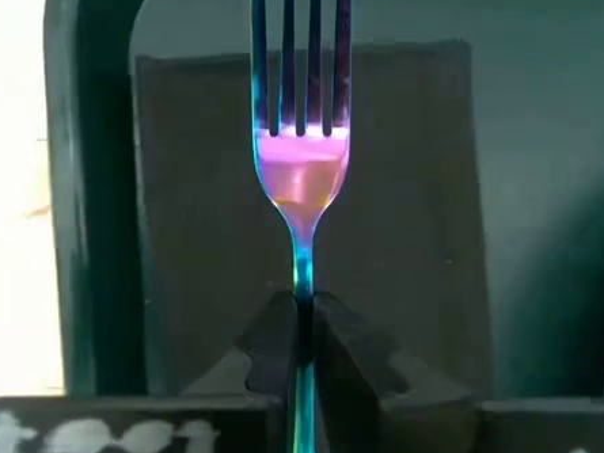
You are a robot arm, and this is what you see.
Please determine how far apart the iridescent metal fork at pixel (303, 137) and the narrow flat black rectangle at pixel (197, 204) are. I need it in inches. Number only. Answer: 2.3
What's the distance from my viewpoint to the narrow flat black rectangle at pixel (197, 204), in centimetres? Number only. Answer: 15.3
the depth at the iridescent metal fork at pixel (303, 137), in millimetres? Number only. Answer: 109
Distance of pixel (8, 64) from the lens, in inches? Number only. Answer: 5.6
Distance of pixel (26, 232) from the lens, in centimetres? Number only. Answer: 14.3
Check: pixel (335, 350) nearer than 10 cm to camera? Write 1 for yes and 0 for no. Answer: 1
